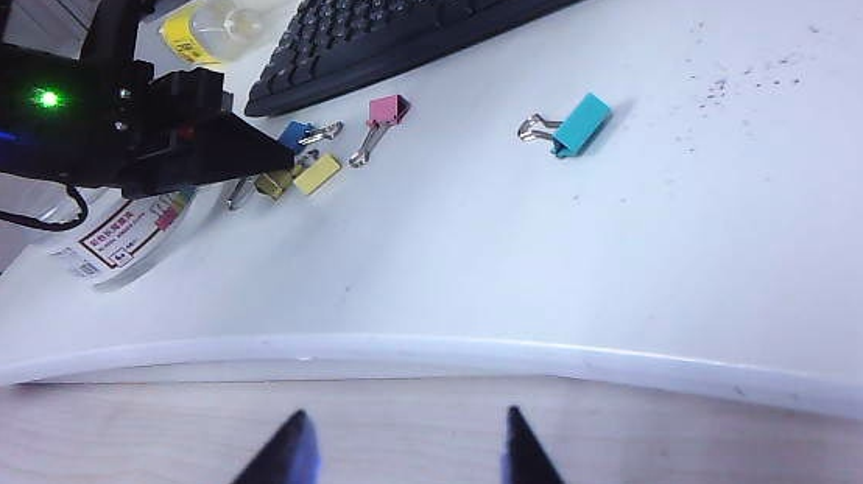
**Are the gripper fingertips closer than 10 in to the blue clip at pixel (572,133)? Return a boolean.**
True

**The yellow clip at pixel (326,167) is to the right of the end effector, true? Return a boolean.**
False

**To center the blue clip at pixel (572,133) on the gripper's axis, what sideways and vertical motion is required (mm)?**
Go 42 mm right and 63 mm down.

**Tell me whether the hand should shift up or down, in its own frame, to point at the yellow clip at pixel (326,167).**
Go down.

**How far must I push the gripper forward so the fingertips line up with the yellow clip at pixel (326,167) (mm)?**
274 mm ahead.

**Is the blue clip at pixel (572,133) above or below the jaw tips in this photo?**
The blue clip at pixel (572,133) appears above the jaw tips in the photo.

